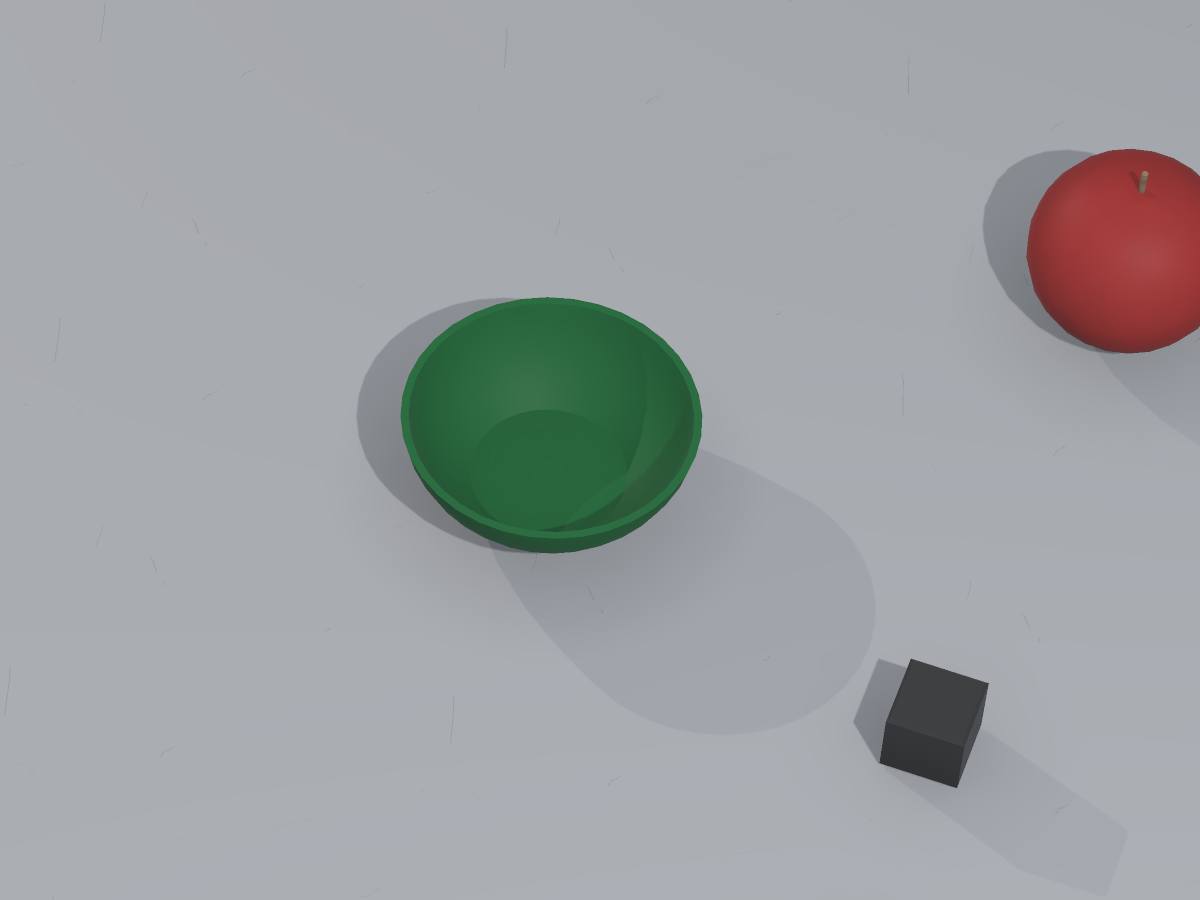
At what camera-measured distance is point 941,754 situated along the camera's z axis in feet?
6.025

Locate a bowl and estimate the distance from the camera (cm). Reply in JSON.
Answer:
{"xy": [551, 423], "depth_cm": 193.6}

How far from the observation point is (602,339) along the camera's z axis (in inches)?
76.03

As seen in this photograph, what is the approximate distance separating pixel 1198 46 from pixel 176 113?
412mm

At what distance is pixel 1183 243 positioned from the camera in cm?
192.2

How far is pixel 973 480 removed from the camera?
193.4cm

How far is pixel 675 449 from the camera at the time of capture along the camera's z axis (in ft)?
6.262

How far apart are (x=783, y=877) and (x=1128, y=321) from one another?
0.860ft

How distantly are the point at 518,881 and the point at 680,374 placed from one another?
0.210 metres

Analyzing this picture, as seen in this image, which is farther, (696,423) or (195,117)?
(195,117)

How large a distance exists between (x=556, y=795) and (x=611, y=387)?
17.6 cm

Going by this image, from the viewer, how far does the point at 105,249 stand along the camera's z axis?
1983 mm

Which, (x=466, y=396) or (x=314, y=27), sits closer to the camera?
(x=466, y=396)

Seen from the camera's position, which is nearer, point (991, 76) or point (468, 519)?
point (468, 519)

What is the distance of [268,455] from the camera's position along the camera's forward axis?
192.7cm

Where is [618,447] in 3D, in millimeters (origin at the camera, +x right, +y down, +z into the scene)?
(7, -1, 1931)

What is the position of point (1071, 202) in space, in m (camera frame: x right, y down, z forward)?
(0.178, -0.093, 1.933)

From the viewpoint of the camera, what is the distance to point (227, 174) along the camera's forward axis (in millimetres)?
2008
